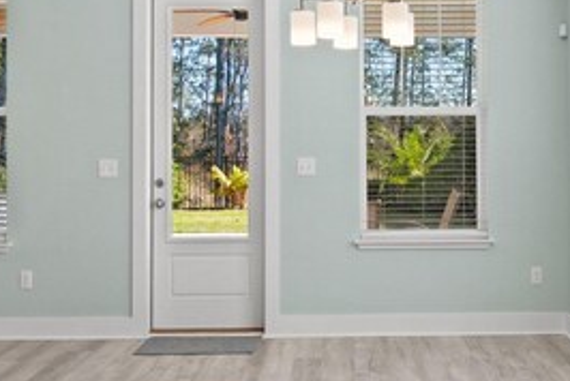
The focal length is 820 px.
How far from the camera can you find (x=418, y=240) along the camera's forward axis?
214 inches

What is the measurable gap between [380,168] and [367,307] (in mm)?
926

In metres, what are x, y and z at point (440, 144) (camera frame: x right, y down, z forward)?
(1.05, -0.31, 5.47)

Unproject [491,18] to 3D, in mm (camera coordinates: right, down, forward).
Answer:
(1387, -1157, 5316)

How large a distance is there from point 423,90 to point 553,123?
2.97ft

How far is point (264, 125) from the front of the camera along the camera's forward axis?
5.46 metres

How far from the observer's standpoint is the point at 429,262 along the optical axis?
544cm

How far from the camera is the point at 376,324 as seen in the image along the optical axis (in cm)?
547

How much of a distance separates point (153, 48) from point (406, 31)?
263cm

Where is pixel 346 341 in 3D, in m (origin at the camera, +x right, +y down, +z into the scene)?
(0.40, 0.96, 5.33)

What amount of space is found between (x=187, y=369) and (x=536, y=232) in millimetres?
2395

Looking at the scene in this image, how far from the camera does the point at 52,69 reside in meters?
5.54

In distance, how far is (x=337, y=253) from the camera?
547 centimetres

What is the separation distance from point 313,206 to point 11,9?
2.37 metres

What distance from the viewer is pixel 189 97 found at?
5.57 metres

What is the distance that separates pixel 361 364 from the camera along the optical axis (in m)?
4.78

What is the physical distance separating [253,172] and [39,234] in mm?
1440

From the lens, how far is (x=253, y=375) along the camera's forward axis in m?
4.65
